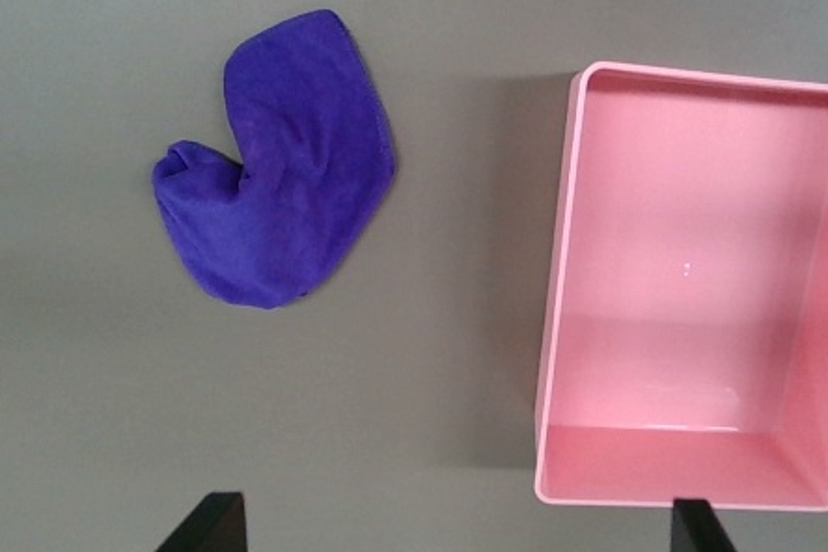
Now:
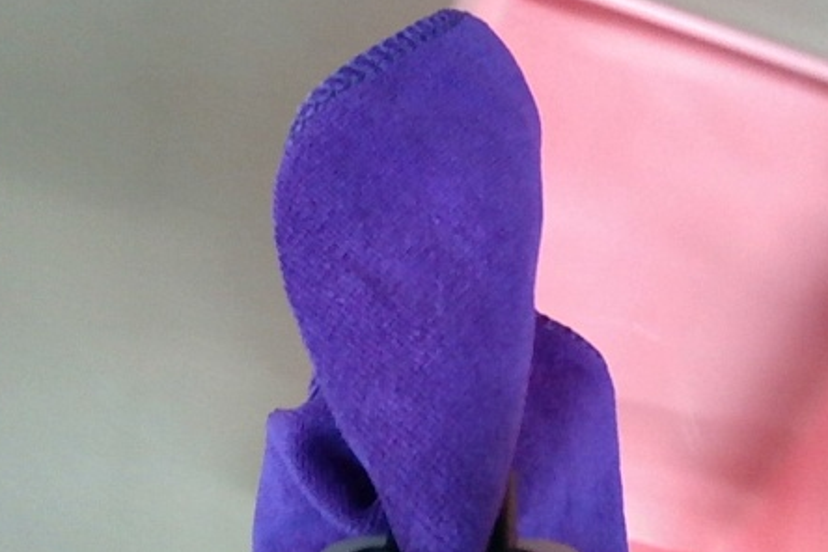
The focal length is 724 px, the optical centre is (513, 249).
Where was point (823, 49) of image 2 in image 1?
[743, 80]
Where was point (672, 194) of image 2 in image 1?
[683, 181]
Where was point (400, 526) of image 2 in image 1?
on the gripper
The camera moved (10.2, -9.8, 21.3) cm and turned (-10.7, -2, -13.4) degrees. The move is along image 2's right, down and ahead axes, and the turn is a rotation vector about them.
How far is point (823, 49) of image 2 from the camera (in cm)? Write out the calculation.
In image 1: (743, 80)
Lens distortion: small
With the camera's turn undone = (743, 80) rotated by (10.7, 2, 13.4) degrees = (837, -6)
Shift in y = -6 − 49 = -55 px
Pixels from centre = -6 − 249 = -255 px
Depth = (focal length × move down − pixels from centre × move ahead) ÷ shift = (724 × (-9.8) − (-255) × 21.3) ÷ (-55) = (-7095.2 − (-5431.5)) ÷ (-55) = -1663.7 ÷ (-55) = 30.2 cm
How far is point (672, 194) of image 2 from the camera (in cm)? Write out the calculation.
In image 1: (683, 181)
Lens distortion: small
With the camera's turn undone = (683, 181) rotated by (10.7, 2, 13.4) degrees = (743, 87)
Shift in y = 87 − 194 = -107 px
Pixels from centre = 87 − 249 = -162 px
Depth = (focal length × move down − pixels from centre × move ahead) ÷ shift = (724 × (-9.8) − (-162) × 21.3) ÷ (-107) = (-7095.2 − (-3450.6)) ÷ (-107) = -3644.6 ÷ (-107) = 34.1 cm
